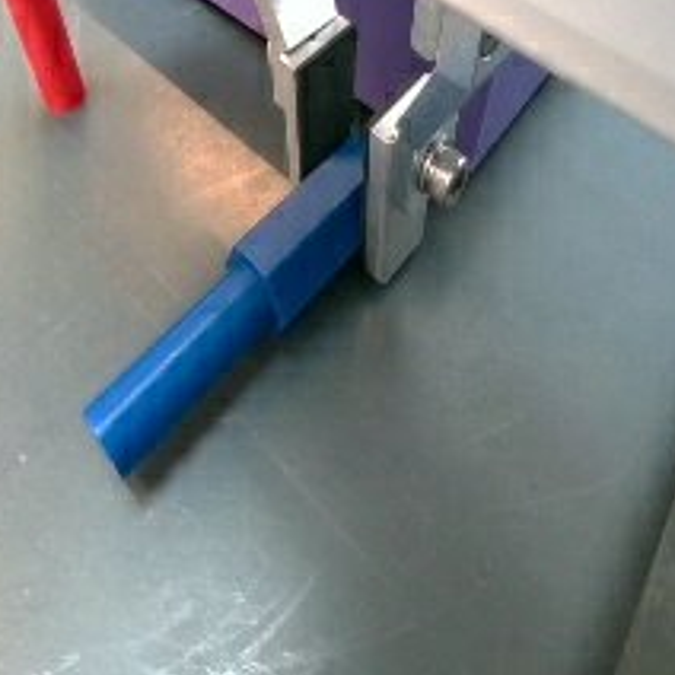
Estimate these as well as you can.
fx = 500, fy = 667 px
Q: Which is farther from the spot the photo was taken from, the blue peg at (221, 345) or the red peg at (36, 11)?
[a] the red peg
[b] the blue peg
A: [a]
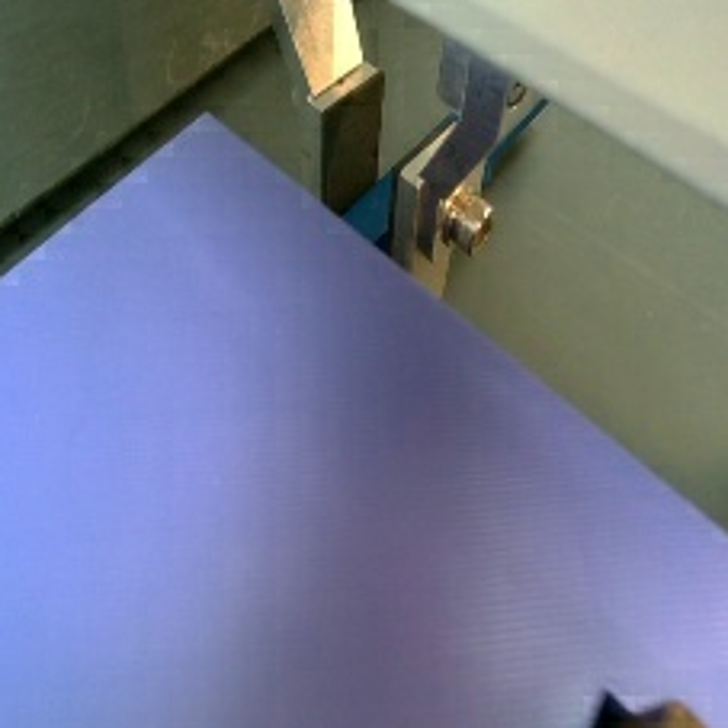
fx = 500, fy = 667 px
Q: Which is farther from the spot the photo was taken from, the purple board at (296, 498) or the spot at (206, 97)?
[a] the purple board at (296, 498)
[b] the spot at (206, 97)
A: [b]
